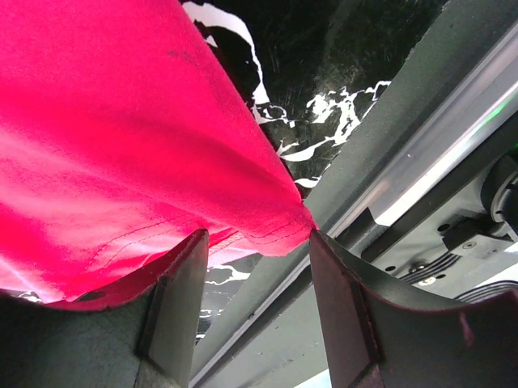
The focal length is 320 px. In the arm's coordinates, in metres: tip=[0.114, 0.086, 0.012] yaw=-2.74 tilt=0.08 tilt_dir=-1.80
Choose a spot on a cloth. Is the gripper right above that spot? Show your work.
Cloth: pixel (133, 149)
Where the gripper would land: (258, 238)
Error right in the picture ~ -0.043 m
Error up in the picture ~ 0.052 m
Picture right, in the arm's axes = (cos(yaw), sin(yaw)) = (cos(-2.74), sin(-2.74)) = (-0.920, -0.391)
Picture up, in the arm's axes = (-sin(yaw), cos(yaw)) = (0.391, -0.920)
Move = error right * picture right + error up * picture up = -0.043 * (-0.920, -0.391) + 0.052 * (0.391, -0.920) = (0.060, -0.031) m
New position = tip + move = (0.114, 0.086) + (0.060, -0.031) = (0.174, 0.055) m
Length of the move = sqrt(0.060**2 + (-0.031)**2) = 0.068 m
Lined up (within 0.02 m)? 0.068 >= 0.02, so no
